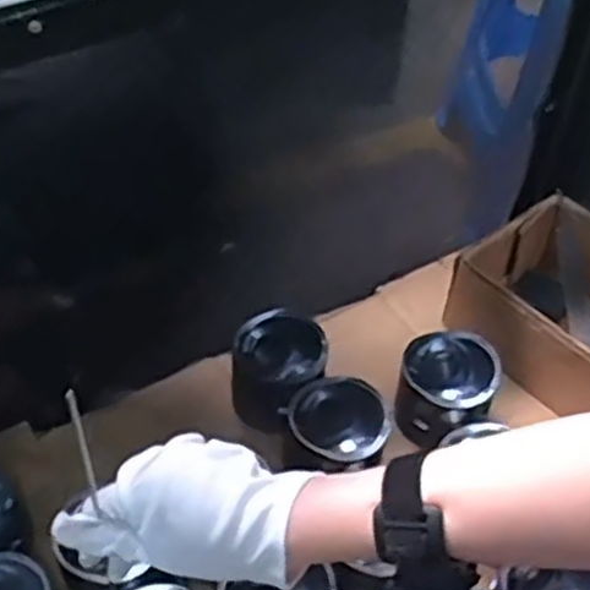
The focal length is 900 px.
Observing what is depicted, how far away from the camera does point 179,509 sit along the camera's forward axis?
480 millimetres

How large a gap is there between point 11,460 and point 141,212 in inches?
9.59

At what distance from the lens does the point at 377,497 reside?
440 mm

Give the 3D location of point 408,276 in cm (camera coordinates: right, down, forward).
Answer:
(12.0, -1.8, 95.5)

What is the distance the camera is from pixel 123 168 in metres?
0.77

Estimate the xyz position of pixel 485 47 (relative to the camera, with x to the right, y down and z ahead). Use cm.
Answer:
(27.9, -35.8, 135.9)

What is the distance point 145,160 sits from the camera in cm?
76.2

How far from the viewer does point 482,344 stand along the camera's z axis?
0.79 meters

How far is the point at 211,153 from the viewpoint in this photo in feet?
2.53

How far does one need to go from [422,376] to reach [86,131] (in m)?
0.36

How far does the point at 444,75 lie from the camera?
1404 mm

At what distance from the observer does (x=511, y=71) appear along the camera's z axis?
1396 millimetres

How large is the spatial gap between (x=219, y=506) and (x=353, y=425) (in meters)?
0.31

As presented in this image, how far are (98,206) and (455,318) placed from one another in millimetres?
352

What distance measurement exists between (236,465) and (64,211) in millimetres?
384

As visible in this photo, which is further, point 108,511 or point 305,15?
point 305,15

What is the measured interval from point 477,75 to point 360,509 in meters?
1.04

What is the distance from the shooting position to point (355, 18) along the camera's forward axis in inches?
30.38

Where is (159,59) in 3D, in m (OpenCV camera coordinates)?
(-0.097, -0.167, 0.665)
